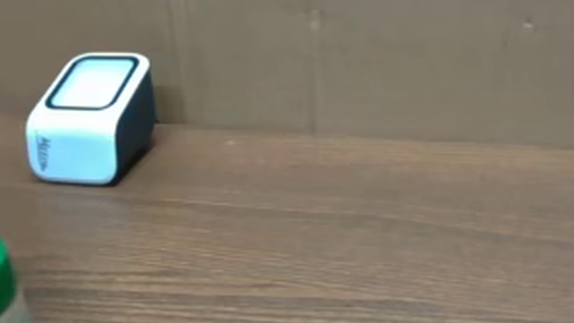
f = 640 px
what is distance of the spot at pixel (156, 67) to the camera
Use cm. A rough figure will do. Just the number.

68

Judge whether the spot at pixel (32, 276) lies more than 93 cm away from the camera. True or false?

false

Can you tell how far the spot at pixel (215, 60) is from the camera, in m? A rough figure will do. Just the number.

0.66

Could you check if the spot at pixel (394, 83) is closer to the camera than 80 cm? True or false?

true

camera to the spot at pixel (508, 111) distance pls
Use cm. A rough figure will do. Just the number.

59

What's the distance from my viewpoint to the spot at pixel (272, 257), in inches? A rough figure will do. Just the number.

18

